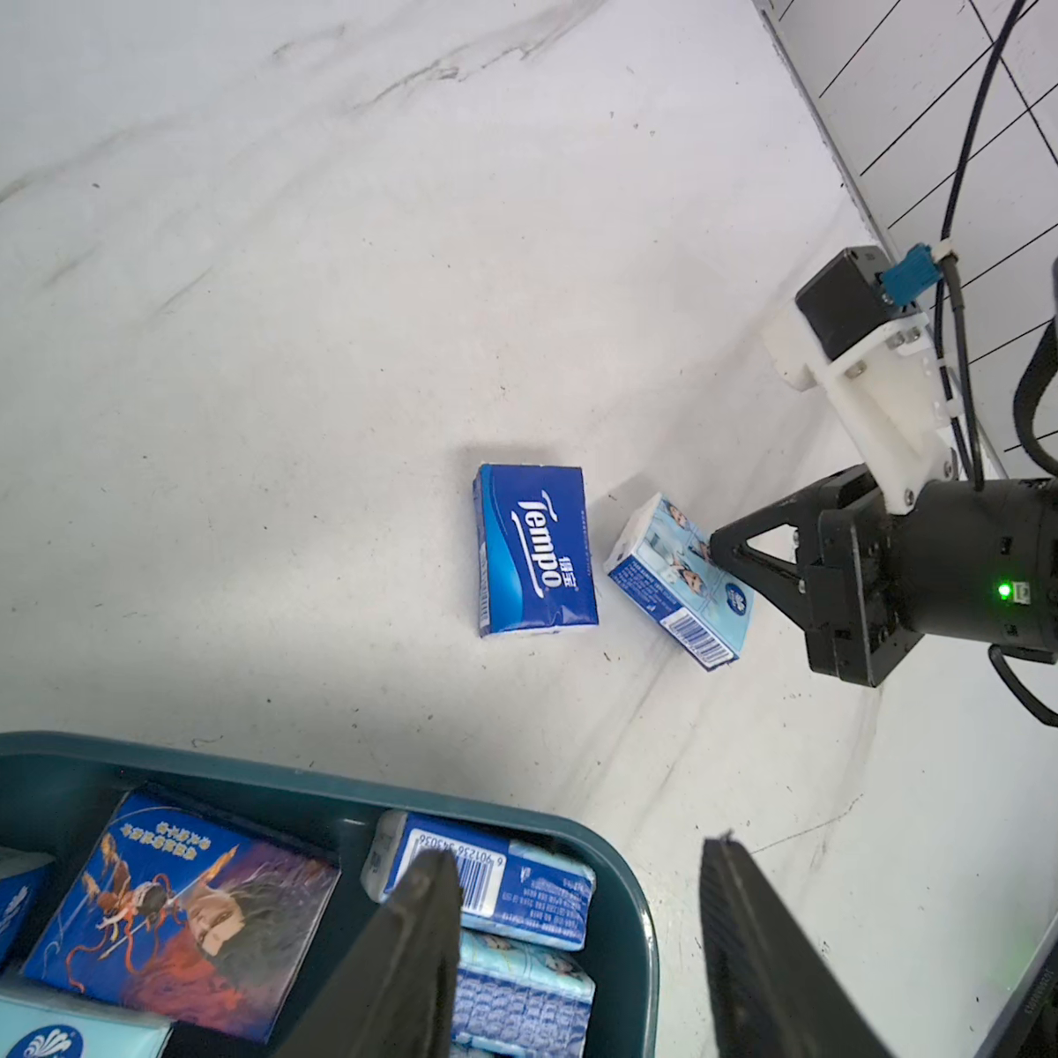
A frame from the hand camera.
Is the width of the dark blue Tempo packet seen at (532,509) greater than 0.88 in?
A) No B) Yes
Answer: B)
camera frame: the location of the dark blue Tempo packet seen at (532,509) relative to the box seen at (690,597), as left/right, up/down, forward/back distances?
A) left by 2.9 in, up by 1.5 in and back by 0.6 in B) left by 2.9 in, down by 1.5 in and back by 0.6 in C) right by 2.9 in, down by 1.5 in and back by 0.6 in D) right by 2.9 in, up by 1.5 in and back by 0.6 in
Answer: A)
